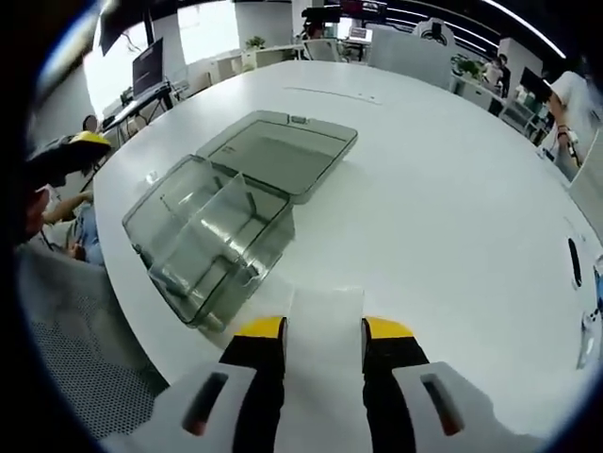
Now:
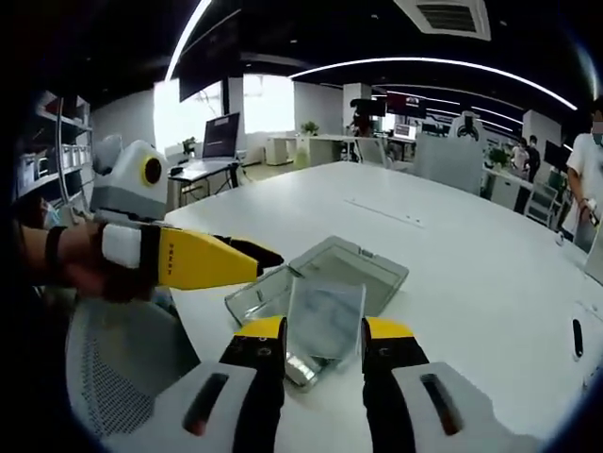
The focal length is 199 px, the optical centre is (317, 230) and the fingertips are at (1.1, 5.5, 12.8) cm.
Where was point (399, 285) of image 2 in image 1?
[345, 152]
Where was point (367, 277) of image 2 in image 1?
[304, 152]
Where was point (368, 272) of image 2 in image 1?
[304, 146]
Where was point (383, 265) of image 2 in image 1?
[321, 130]
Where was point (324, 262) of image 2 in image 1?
[245, 144]
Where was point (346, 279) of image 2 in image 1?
[273, 159]
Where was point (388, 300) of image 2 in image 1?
[332, 169]
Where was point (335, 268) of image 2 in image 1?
[260, 149]
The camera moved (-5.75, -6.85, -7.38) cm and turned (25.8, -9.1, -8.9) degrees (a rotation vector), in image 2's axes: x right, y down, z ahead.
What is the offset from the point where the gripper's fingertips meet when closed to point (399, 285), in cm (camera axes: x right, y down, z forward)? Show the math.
Same point in image 1: (345, 152)
Lens distortion: too large to triangulate
Estimated depth ~ 27.5 cm
Right of the camera ~ 12.4 cm
Down from the camera ~ 8.3 cm
From the fingertips = (right, down, depth) - fingertips = (12.4, 8.3, 27.5) - (1.1, 5.5, 12.8) = (11.3, 2.8, 14.7) cm
Between the fingers? no
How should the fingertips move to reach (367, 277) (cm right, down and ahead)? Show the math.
Same point in image 1: (304, 152)
Lens distortion: too large to triangulate
Estimated depth ~ 29.9 cm
Right of the camera ~ 7.9 cm
Down from the camera ~ 7.4 cm
From the fingertips = (right, down, depth) - fingertips = (7.9, 7.4, 29.9) - (1.1, 5.5, 12.8) = (6.8, 1.9, 17.1) cm
Between the fingers? no
